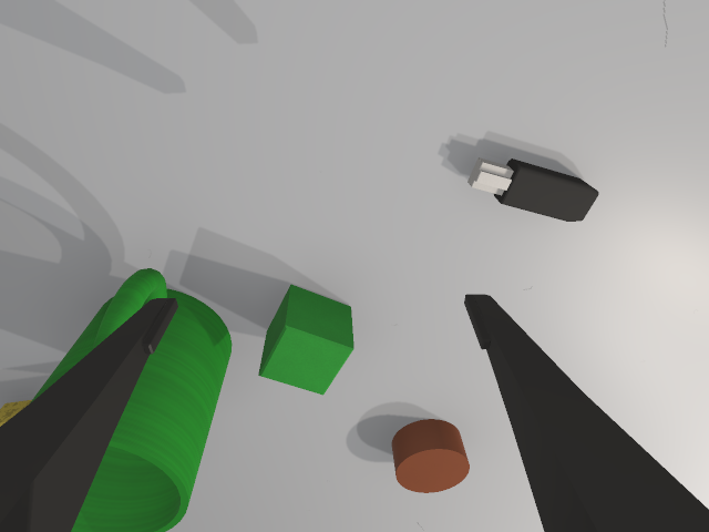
### What distance is the plug at 534,188 from the camera at in inches? Digits only.
7.2

### So how much further back is the block at 307,340 than the mug at 154,411, then in inches? Digits only.
1.2

### Judging from the image, how far is the cylinder at 429,456 from the plug at 534,188 in inches? Digits only.
6.9

### I want the one farther from the camera, the surface at 234,87 or the cylinder at 429,456.
cylinder at 429,456

### what's the real distance the surface at 428,318 to the block at 307,340
Use inches. Digits only.
3.0

### How far is the surface at 121,295 from where the picture was taken in inches? Digits only.
6.0

### how far is it the mug at 154,411 to the surface at 384,433
Use inches. Digits only.
6.6

### Roughly how far is the surface at 554,27 from the surface at 664,316 in the actual scene in inches? Digits only.
7.0

